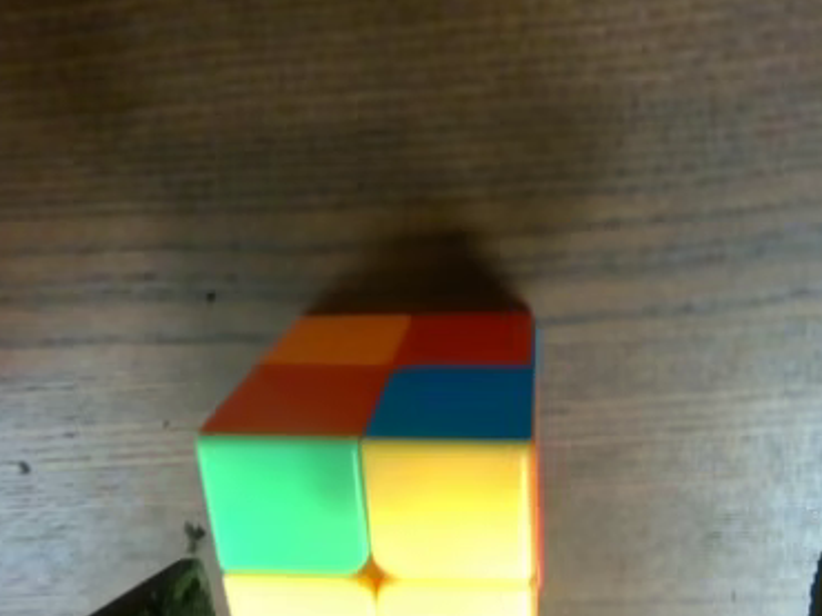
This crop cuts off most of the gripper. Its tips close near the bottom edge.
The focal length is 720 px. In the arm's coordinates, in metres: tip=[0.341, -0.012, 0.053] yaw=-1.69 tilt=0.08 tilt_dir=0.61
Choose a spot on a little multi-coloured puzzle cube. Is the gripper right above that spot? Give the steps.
Little multi-coloured puzzle cube: at (369, 456)
Going straight down, the gripper lands at: (498, 526)
Offset right in the picture ≈ -0.020 m
Offset up in the picture ≈ 0.012 m
Picture right, in the arm's axes = (cos(yaw), sin(yaw)) = (cos(-1.69), sin(-1.69)) = (-0.119, -0.993)
Picture up, in the arm's axes = (-sin(yaw), cos(yaw)) = (0.993, -0.119)
Move = offset right · picture right + offset up · picture up = -0.020 · (-0.119, -0.993) + 0.012 · (0.993, -0.119) = (0.014, 0.018) m
Target = tip + move = (0.341, -0.012) + (0.014, 0.018) = (0.355, 0.006) m
Length of the move = √(0.014² + 0.018²) = 0.023 m
Lined up (within 0.02 m)? 0.023 ≥ 0.02, so no
